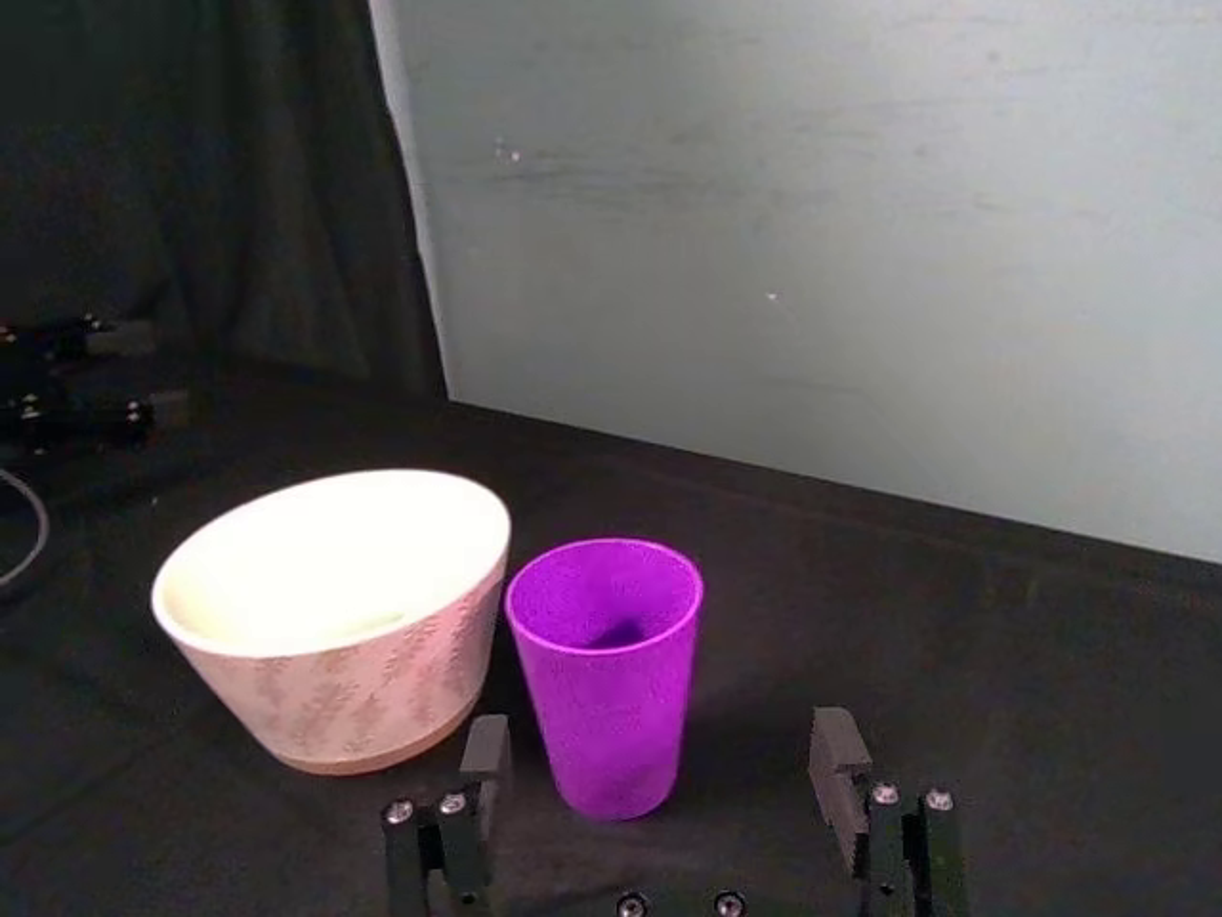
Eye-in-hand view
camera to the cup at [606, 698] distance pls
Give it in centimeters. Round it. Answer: Approximately 23cm.
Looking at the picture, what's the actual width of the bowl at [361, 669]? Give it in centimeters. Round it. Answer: It's about 11cm across.
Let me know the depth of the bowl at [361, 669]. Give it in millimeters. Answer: Its depth is about 242mm.
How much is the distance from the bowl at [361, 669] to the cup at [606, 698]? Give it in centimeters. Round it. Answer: Estimated: 8cm.
